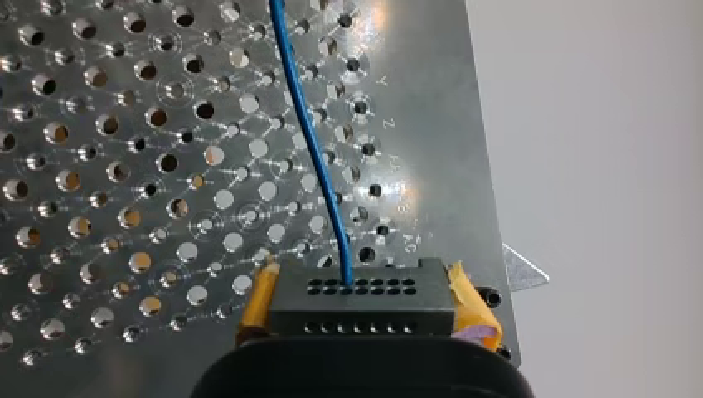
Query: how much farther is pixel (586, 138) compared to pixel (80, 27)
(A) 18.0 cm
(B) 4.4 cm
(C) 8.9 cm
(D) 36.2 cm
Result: C
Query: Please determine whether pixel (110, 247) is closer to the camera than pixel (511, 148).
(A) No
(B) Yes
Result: B
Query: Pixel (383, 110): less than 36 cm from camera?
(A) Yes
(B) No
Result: A
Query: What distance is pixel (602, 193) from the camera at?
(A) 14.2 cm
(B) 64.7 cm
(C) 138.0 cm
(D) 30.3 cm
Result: D
